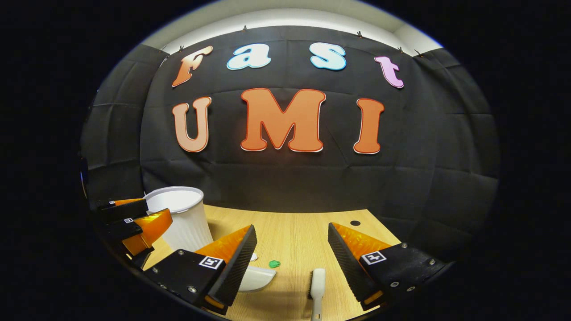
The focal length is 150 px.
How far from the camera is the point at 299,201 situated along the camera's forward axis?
25.54 inches

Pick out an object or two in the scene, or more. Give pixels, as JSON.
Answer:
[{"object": "broom", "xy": [317, 286]}]

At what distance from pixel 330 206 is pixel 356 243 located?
1.995ft

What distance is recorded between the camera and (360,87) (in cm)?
50.5

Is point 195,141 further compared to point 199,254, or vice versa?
point 195,141

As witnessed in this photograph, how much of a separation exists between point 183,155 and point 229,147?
0.948ft

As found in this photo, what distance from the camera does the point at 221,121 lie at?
1.826 ft

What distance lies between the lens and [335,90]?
0.516 m

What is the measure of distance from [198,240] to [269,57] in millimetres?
850

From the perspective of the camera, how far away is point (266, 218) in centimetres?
62.5

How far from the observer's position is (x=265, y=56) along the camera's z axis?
476 millimetres

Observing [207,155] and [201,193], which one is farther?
[207,155]

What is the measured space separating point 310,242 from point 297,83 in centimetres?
71.8

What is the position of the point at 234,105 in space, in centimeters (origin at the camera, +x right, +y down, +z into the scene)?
(-22.1, -28.4, 53.4)

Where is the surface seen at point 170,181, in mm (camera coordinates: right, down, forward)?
(-658, 111, 610)

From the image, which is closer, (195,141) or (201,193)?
(201,193)

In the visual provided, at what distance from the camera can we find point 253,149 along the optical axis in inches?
22.90

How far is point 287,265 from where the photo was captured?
13.07 inches
